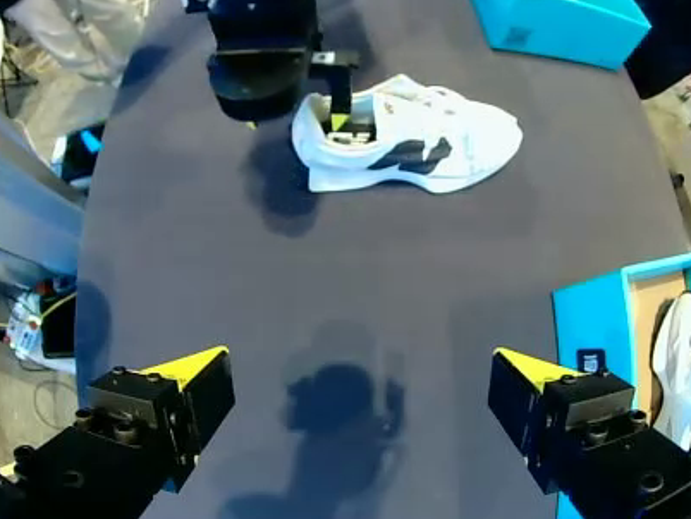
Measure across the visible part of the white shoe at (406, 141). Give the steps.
Real span ≈ 12.8 cm
Endpoints: (406, 76), (406, 183)
Apparent span = 183 - 76 = 107 px
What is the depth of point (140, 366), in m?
0.36
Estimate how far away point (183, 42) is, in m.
0.52
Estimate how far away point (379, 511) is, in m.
0.33
